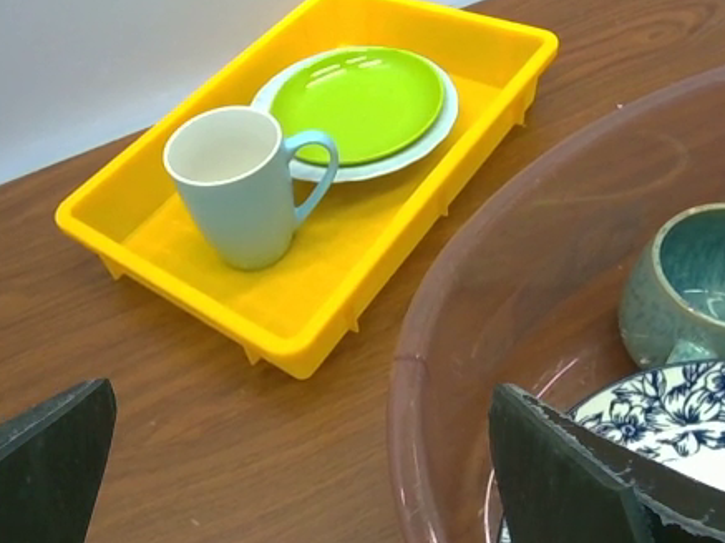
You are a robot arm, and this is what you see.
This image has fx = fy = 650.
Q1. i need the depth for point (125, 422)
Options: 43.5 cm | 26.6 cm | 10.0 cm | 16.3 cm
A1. 43.5 cm

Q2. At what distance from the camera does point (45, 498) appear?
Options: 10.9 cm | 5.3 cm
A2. 10.9 cm

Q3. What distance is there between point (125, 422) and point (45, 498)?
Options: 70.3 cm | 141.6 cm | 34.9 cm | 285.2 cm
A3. 34.9 cm

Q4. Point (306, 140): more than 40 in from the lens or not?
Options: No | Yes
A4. No

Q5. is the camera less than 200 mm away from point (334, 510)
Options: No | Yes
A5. No

